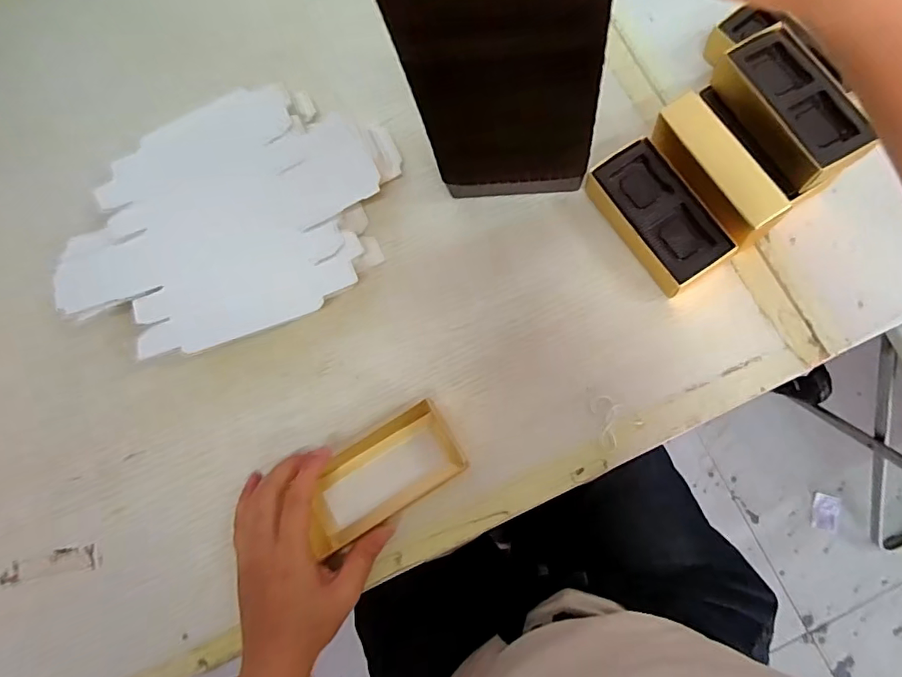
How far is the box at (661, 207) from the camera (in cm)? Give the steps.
Edges: (608, 157), (702, 275)
True size ≈ 11.7 cm
Apparent size = √((702 - 608)² + (275 - 157)²) = 151 px
Focal length ≈ 520 px
Distance = focal length × true size / apparent size = 520 × 11.7 / 151 = 40.3 cm
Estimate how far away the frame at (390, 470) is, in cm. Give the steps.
Edges: (312, 532), (456, 439)
True size ≈ 12.3 cm
Apparent size = √((456 - 312)² + (532 - 439)²) = 171 px
Distance = focal length × true size / apparent size = 520 × 12.3 / 171 = 37.4 cm
